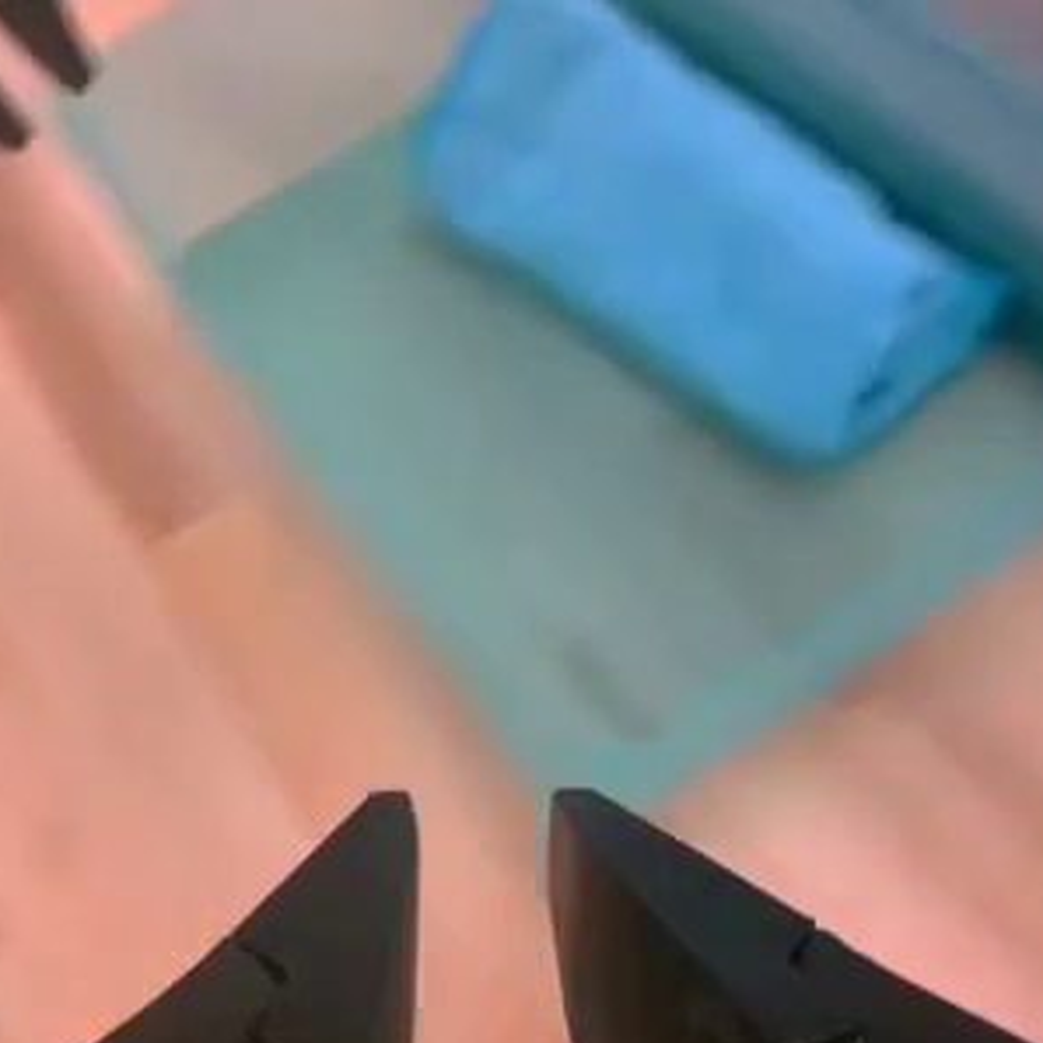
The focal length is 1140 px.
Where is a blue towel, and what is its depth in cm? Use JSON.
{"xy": [614, 176], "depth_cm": 29.6}
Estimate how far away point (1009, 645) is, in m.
0.27
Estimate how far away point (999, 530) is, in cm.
27.6
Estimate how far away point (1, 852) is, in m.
0.29
